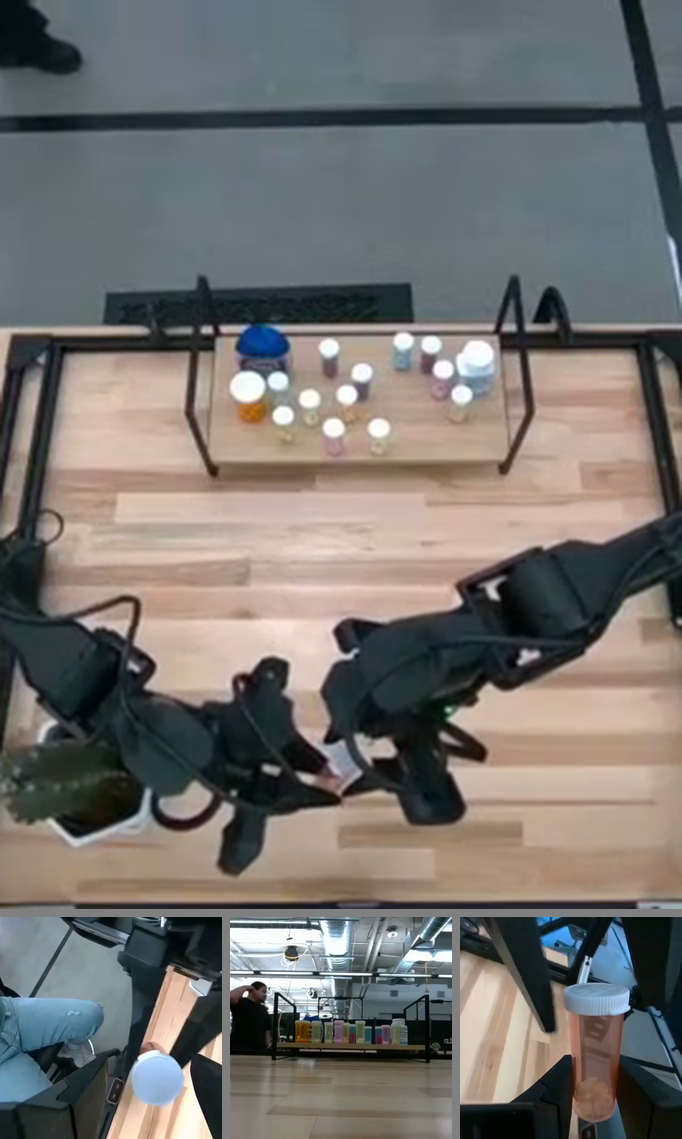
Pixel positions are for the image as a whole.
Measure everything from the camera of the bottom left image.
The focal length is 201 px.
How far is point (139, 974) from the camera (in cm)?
11.7
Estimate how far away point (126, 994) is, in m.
1.567
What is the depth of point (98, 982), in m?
1.725
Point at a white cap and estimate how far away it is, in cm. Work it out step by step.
Position in the image: (156, 1078)
Edge pixels: (136, 1096), (172, 1057)
Apparent size = sqrt((172 - 136)^2 + (1096 - 1057)^2) = 53 px
True size ≈ 3.1 cm
Distance from the camera = focal length * true size / apparent size = 201 * 3.1 / 53 = 11.8 cm
